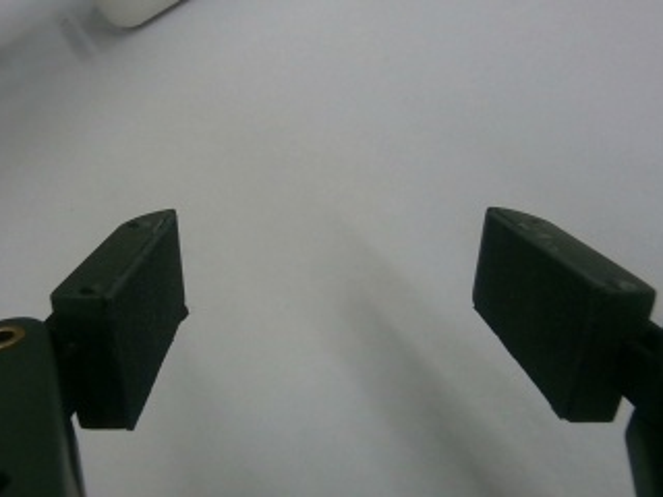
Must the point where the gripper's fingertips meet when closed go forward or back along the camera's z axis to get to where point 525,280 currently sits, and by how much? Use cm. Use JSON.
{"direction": "back", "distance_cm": 2.1}

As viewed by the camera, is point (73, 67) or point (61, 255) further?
point (73, 67)

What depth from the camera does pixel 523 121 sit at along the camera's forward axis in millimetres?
201

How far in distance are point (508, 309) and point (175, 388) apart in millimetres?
122

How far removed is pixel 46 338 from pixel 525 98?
208mm

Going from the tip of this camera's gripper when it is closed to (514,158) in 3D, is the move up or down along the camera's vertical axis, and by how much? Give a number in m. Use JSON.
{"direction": "up", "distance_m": 0.044}

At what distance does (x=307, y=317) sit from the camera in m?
0.168

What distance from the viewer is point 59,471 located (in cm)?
4.6

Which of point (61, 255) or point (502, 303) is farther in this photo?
point (61, 255)

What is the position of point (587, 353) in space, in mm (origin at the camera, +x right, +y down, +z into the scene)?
(42, 17, 77)

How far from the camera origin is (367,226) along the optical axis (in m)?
0.186

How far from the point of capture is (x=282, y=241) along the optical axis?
0.190 meters

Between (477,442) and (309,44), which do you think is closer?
(477,442)

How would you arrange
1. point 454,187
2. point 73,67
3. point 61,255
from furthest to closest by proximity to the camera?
point 73,67
point 61,255
point 454,187

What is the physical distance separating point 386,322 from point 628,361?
9.1 centimetres

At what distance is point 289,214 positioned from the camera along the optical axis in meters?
0.197

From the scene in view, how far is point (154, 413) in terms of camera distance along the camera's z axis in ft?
0.523

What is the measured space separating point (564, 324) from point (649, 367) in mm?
13

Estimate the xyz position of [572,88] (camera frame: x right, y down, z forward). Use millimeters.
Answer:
(106, -71, 205)

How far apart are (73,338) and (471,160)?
0.552 ft

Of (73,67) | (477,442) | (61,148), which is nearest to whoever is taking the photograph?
(477,442)

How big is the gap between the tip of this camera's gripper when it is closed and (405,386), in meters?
0.057

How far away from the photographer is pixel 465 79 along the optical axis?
0.726 ft

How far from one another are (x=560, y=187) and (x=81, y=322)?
0.565 feet

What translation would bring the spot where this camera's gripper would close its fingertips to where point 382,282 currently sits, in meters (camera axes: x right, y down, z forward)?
(0.018, 0.006, 0.058)

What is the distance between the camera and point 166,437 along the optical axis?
153 mm

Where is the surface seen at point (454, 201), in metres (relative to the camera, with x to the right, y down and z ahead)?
(0.049, -0.019, 0.184)
